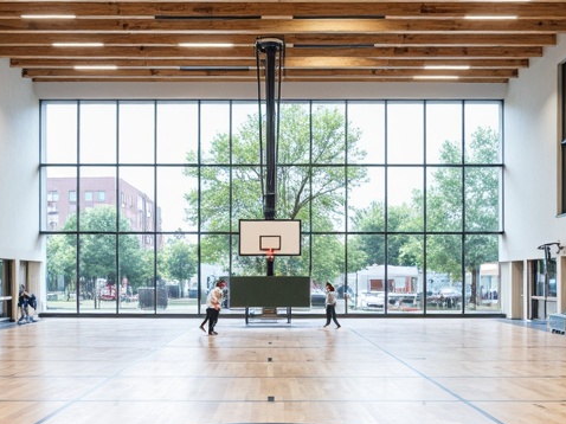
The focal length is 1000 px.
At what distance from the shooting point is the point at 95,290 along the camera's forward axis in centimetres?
3257

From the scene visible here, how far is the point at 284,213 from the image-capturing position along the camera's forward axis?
33.6m

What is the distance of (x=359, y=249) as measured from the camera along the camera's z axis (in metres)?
32.9

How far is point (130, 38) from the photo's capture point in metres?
25.2

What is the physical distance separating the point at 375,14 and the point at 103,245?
13.7 metres

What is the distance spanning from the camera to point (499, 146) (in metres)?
32.8

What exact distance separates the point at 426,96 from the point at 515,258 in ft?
19.1

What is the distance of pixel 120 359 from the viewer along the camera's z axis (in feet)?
55.2

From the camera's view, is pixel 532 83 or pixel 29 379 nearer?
pixel 29 379

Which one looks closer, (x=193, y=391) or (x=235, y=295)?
(x=193, y=391)

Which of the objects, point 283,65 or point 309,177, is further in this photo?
point 309,177

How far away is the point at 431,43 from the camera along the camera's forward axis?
2597 cm

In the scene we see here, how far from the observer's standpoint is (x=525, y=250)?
30229mm

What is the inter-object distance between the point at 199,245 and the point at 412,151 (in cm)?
756

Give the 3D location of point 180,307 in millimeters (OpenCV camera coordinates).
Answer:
(-3314, 3048, 32634)

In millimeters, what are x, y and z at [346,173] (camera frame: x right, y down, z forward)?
(2056, -1275, 32733)

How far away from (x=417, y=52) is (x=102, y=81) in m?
10.5

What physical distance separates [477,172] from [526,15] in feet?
34.5

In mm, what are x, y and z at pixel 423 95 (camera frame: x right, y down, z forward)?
(4520, -3779, 32300)

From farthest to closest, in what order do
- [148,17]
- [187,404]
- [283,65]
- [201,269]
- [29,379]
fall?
[201,269] > [283,65] > [148,17] > [29,379] > [187,404]

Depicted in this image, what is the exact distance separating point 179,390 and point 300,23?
12960 millimetres

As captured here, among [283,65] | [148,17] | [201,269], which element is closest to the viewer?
[148,17]

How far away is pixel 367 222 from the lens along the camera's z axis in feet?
108
